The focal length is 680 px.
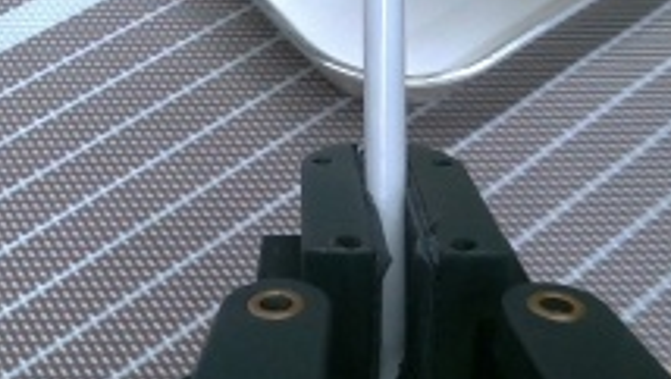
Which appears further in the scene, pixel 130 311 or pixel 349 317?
pixel 130 311

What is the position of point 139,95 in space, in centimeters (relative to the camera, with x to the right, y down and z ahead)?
(-4.7, -2.2, 16.3)

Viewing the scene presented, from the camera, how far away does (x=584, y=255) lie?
0.145 meters

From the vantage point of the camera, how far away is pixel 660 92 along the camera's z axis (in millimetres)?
164

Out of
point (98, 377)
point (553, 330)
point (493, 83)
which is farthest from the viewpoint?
point (493, 83)

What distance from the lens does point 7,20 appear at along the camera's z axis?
0.572ft

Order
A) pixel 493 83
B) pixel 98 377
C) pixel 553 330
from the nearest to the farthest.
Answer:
pixel 553 330, pixel 98 377, pixel 493 83

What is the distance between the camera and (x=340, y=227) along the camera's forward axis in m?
0.086

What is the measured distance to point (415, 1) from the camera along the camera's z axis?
0.174 metres

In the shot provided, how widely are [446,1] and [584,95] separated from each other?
0.041 metres

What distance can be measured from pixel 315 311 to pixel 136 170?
0.305ft

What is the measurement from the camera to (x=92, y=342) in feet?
0.445

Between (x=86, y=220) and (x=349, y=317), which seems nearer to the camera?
(x=349, y=317)

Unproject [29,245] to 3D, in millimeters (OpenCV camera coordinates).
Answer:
(-66, 12, 145)

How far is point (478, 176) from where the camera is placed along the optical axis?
153 millimetres

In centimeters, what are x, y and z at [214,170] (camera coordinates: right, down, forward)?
(-2.7, -0.4, 15.4)

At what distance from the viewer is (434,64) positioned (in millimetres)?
165

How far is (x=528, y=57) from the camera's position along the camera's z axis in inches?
6.64

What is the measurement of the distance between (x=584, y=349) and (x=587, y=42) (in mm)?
122

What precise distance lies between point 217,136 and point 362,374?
88mm

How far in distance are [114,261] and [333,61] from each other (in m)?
0.063

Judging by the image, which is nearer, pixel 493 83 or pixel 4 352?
pixel 4 352

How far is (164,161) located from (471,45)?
0.078m
